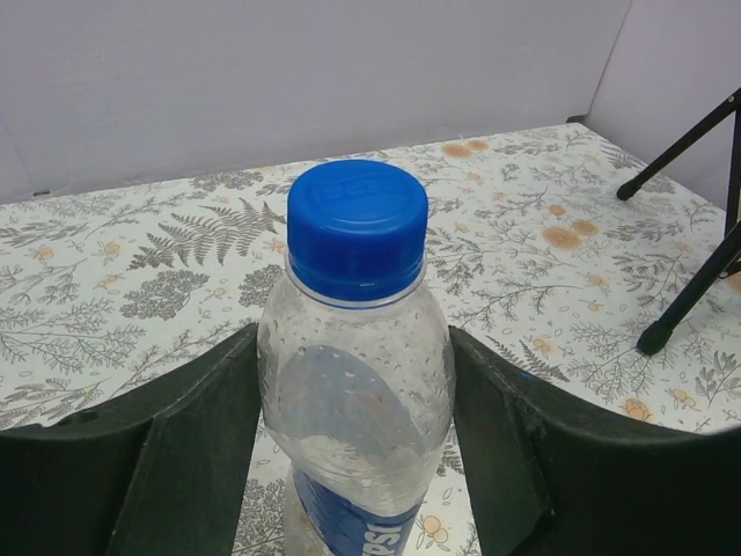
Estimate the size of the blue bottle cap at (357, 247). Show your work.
True size ≈ 3.3 cm
Endpoints: (357, 160), (357, 302)
Size in pixels = 302 − 160 = 142 px
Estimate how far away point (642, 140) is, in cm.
67.6
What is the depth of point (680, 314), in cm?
35.4
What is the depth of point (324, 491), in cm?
15.0
